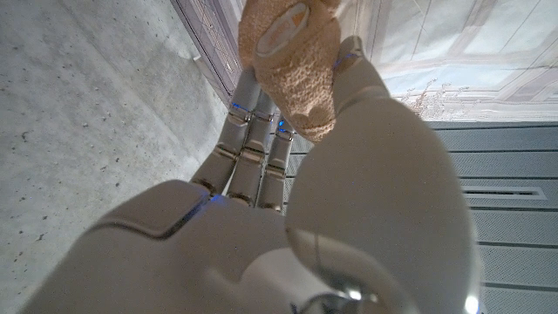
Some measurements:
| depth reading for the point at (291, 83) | 9.9 centimetres |
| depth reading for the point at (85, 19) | 41.0 centimetres |
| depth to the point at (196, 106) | 80.6 centimetres |
